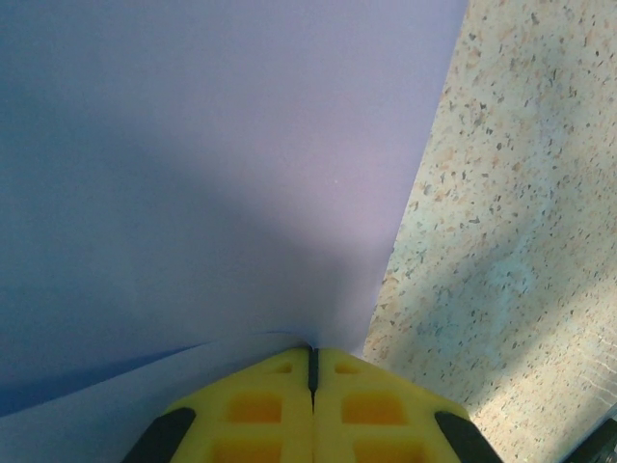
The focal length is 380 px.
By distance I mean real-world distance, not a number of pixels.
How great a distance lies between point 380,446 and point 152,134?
0.06 metres

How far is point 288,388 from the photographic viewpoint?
70 mm

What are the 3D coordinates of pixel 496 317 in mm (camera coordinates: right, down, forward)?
(72, 33, 144)

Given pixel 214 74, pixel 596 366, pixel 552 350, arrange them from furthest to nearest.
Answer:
pixel 596 366
pixel 552 350
pixel 214 74

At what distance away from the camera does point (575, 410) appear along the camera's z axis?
254 millimetres

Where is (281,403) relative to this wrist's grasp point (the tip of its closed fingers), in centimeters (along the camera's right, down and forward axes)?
(-0.6, -0.3, -2.5)

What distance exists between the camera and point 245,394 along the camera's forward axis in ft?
0.23

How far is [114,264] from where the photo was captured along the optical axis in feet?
0.20

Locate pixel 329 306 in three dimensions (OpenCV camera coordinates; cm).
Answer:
(0.5, 1.8, 9.2)

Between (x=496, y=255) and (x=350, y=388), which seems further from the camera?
(x=496, y=255)

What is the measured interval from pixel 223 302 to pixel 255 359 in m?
0.02

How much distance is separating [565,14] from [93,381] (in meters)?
0.15

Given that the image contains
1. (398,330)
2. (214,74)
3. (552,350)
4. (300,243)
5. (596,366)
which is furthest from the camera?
(596,366)

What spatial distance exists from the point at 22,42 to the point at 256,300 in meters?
0.06

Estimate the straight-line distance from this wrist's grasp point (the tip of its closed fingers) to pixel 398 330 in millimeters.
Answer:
32

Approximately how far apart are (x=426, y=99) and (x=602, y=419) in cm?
36.6

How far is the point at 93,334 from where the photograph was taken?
64mm

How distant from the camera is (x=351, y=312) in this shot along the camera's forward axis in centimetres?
9.7

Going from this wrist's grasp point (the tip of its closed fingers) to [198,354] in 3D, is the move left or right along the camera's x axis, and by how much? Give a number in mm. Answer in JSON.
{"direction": "left", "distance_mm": 24}

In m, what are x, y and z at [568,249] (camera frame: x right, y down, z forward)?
(0.112, 0.008, 0.160)

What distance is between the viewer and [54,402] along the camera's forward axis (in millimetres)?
65

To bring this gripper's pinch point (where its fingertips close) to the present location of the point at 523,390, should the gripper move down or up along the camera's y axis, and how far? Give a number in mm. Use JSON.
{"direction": "down", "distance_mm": 46}

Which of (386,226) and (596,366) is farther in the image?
(596,366)

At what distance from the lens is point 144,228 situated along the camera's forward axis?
6.2cm

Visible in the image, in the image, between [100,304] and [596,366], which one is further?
[596,366]

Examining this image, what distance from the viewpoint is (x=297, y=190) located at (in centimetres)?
7.6
